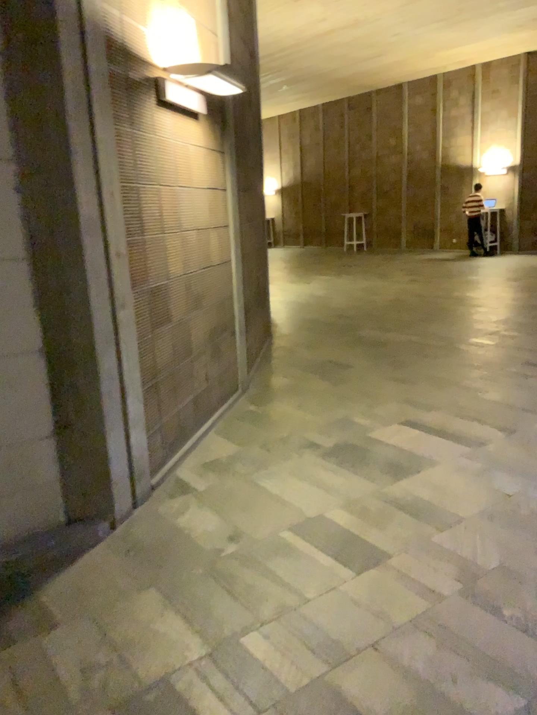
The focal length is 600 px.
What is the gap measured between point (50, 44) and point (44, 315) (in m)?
1.08

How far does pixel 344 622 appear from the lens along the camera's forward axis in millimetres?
2076

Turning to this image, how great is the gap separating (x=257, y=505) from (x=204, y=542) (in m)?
0.39

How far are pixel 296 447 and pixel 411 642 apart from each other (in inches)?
69.5

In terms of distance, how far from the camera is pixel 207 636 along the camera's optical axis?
80.2 inches

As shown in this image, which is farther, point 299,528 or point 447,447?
point 447,447

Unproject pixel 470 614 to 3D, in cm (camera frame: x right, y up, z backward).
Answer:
(70, -92, -208)

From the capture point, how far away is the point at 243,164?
15.9 ft

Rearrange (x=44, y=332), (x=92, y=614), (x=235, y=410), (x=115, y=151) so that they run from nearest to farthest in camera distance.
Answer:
(x=92, y=614) < (x=44, y=332) < (x=115, y=151) < (x=235, y=410)

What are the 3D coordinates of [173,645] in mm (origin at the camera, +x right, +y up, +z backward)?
(-314, -989, -2004)

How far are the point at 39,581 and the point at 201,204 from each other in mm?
2455

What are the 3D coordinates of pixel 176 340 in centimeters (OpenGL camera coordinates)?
(-53, 5, -347)

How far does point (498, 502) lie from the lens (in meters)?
2.84

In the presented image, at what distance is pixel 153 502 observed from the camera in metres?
3.01

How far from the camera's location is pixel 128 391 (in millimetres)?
2941

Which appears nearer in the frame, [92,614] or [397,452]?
[92,614]

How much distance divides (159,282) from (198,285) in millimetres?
641

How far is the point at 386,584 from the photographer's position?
2.28 m

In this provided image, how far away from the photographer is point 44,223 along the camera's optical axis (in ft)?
8.03

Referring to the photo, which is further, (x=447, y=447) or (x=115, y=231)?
(x=447, y=447)

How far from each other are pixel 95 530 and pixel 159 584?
0.51 metres

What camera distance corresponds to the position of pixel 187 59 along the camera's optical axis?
3.60m

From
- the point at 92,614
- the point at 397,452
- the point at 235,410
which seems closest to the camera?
the point at 92,614
